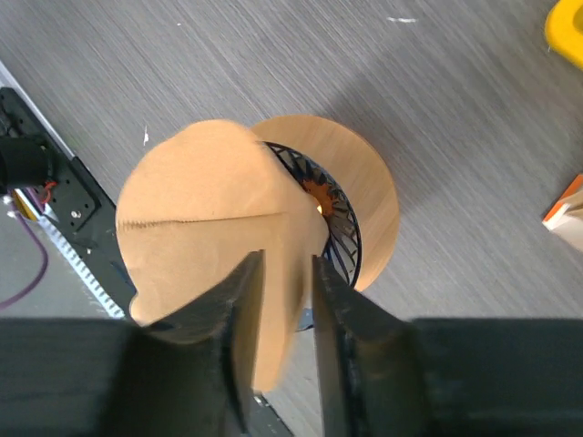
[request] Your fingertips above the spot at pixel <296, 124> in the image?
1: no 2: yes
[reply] 1
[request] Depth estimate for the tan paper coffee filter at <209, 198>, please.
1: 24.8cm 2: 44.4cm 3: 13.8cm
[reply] 3
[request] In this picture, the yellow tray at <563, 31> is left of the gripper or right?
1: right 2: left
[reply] 1
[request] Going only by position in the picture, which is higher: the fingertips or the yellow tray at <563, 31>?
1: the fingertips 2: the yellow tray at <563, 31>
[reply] 2
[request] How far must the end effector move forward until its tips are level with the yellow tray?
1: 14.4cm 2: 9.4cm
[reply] 1
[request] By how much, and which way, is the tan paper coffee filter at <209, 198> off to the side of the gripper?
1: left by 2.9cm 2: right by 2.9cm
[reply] 1
